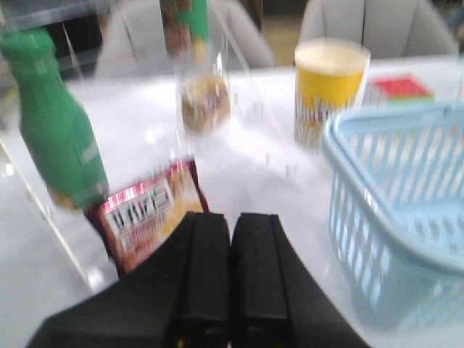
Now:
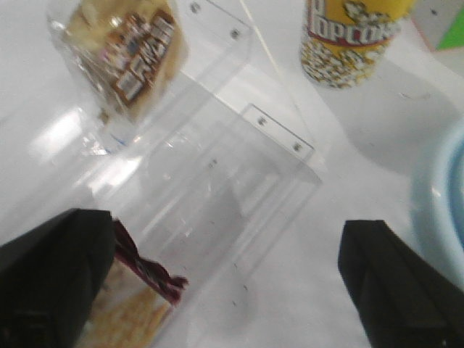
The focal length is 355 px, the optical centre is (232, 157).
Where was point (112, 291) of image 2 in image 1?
[186, 192]
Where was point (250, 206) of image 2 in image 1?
[258, 201]
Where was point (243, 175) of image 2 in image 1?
[255, 186]
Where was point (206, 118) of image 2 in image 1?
[234, 159]
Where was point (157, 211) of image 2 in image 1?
hidden
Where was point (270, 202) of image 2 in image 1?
[270, 200]
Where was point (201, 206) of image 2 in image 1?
[228, 198]
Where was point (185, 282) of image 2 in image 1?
hidden
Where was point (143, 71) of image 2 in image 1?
[213, 101]
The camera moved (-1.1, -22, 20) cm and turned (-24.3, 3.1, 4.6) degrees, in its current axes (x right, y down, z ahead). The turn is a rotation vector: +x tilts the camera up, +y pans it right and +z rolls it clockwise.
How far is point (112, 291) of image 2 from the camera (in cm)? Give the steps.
In image 1: (186, 192)
Lens distortion: small
Corrected for the turn = (186, 192) rotated by (24.3, -3.1, -4.6) degrees = (160, 42)
Shift in y = 42 - 291 = -249 px
Pixels from centre = 42 - 157 = -115 px
Depth = (focal length * move down - pixels from centre * move ahead) / shift = (355 * (-22) - (-115) * 20) / (-249) = (-7810 - (-2300)) / (-249) = -5510 / (-249) = 22.1 cm
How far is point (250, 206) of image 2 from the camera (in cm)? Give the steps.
In image 1: (258, 201)
Lens distortion: small
Corrected for the turn = (258, 201) rotated by (24.3, -3.1, -4.6) degrees = (236, 46)
Shift in y = 46 - 206 = -160 px
Pixels from centre = 46 - 157 = -111 px
Depth = (focal length * move down - pixels from centre * move ahead) / shift = (355 * (-22) - (-111) * 20) / (-160) = (-7810 - (-2220)) / (-160) = -5590 / (-160) = 34.9 cm
